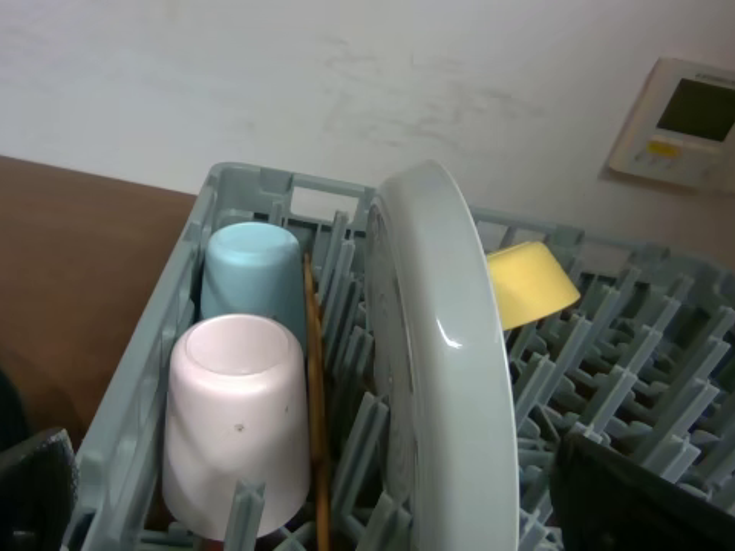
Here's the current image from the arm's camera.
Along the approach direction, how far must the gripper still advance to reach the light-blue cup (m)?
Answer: 0.193
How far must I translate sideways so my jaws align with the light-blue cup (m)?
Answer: left by 0.036
